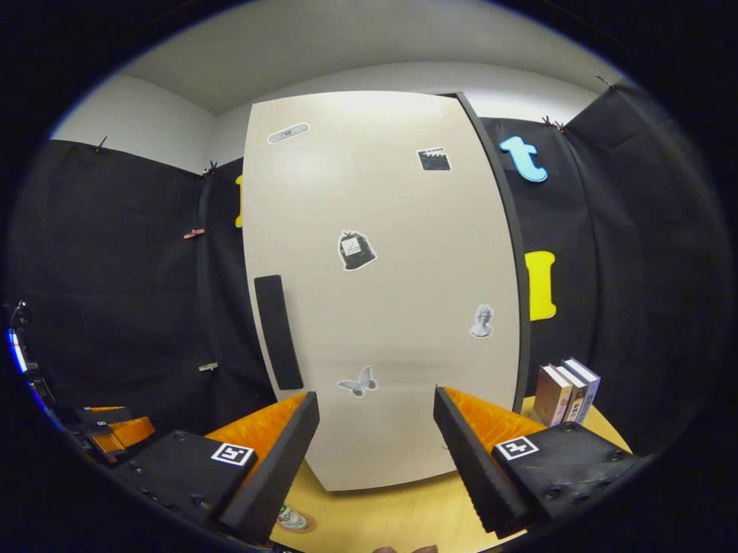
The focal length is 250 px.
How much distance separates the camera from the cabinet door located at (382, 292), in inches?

12 inches

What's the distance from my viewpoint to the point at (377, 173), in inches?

13 inches

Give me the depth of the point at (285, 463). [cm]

7 centimetres

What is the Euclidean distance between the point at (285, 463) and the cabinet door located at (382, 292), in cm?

26 centimetres

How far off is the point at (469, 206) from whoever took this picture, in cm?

30 centimetres

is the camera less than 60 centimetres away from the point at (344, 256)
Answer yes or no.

yes

